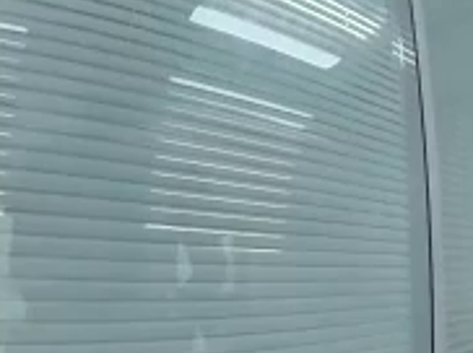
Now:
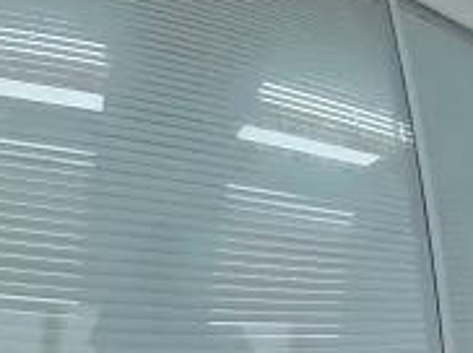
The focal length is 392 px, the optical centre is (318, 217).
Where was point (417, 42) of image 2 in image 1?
out of view
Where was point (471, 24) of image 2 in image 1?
out of view
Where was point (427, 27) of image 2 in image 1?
out of view
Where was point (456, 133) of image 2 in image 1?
out of view
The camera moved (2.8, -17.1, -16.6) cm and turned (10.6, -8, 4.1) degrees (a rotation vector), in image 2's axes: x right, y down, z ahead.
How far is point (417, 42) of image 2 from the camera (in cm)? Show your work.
Same point in image 1: out of view, so can't triangulate
Depth by eye ≈ 115.1 cm
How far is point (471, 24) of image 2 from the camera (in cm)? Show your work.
Same point in image 1: out of view, so can't triangulate
Depth by eye ≈ 134.9 cm
